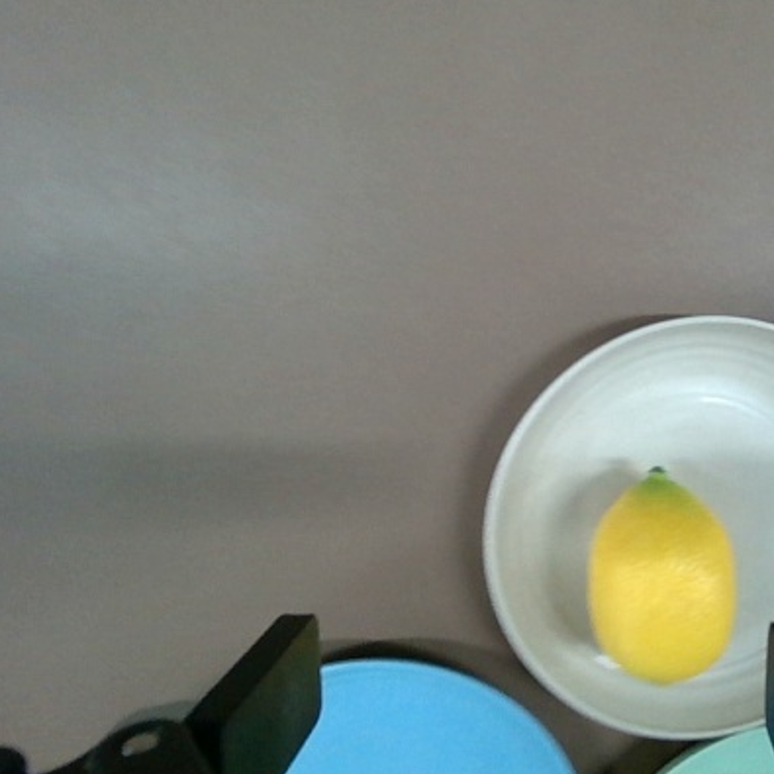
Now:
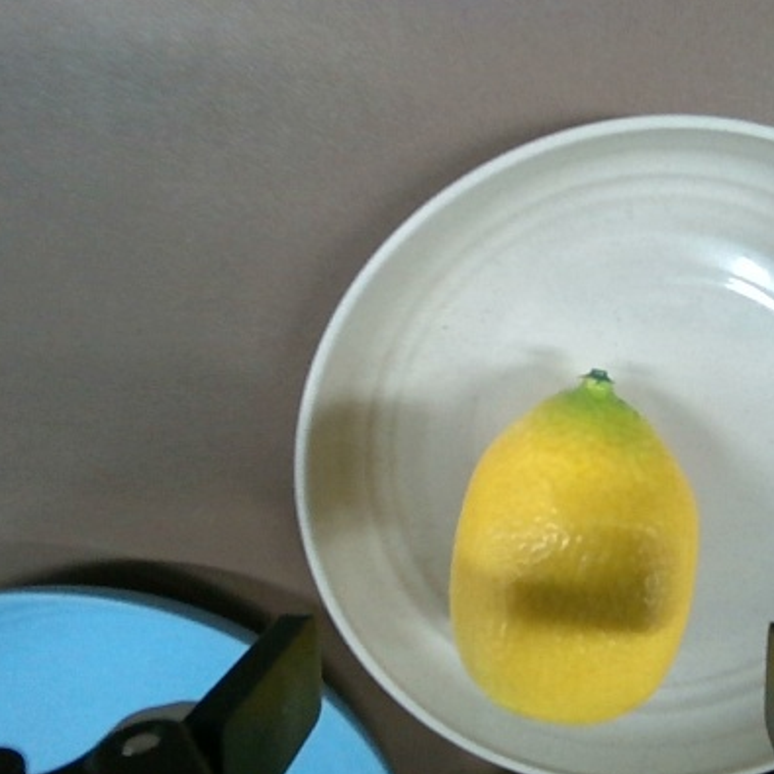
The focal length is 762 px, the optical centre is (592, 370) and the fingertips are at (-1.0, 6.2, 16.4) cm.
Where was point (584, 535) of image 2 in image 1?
[673, 561]
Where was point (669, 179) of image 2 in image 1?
[675, 348]
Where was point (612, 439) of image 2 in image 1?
[676, 504]
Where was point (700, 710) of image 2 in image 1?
[747, 679]
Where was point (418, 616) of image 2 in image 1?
[562, 645]
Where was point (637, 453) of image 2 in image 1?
[691, 509]
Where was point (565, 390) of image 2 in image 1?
[640, 481]
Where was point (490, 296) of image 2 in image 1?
[580, 433]
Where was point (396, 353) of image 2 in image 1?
[530, 477]
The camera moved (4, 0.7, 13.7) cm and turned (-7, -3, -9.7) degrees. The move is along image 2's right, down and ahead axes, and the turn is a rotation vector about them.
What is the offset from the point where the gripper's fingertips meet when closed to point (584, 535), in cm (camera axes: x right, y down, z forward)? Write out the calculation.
Same point in image 1: (673, 561)
Lens distortion: small
Corrected for the turn = (673, 561) rotated by (7, 3, 9.7) degrees = (686, 480)
Disparity in x = 686 − 584 = 102 px
Pixels from centre = 686 − 592 = 94 px
Depth = (focal length × move right − pixels from centre × move ahead) ÷ disparity = (762 × 4 − 94 × 13.7) ÷ 102 = (3048 − 1287.8) ÷ 102 = 1760.2 ÷ 102 = 17.3 cm
Right of the camera = (x − centre x) × depth ÷ focal length = (584 − 592) × 17.3 ÷ 762 = -0.2 cm
Down from the camera = (y − centre y) × depth ÷ focal length = (535 − 370) × 17.3 ÷ 762 = 3.7 cm
Offset = (right, down, depth) − fingertips = (-0.2, 3.7, 17.3) − (-1.0, 6.2, 16.4) = (0.8, -2.5, 0.9) cm
Would closing now pinch that exact spot? no
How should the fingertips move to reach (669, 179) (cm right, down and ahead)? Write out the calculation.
Same point in image 1: (675, 348)
Lens distortion: small
Corrected for the turn = (675, 348) rotated by (7, 3, 9.7) degrees = (727, 272)
Disparity in y = 272 − 179 = 93 px
Pixels from centre = 272 − 370 = -98 px
Depth = (focal length × move down − pixels from centre × move ahead) ÷ disparity = (762 × 0.7 − (-98) × 13.7) ÷ 93 = (533.4 − (-1342.6)) ÷ 93 = 1876 ÷ 93 = 20.2 cm
Right of the camera = (x − centre x) × depth ÷ focal length = (669 − 592) × 20.2 ÷ 762 = 2.0 cm
Down from the camera = (y − centre y) × depth ÷ focal length = (179 − 370) × 20.2 ÷ 762 = -5.1 cm
Offset = (right, down, depth) − fingertips = (2.0, -5.1, 20.2) − (-1.0, 6.2, 16.4) = (3.0, -11.3, 3.8) cm
Would closing now pinch that exact spot? no
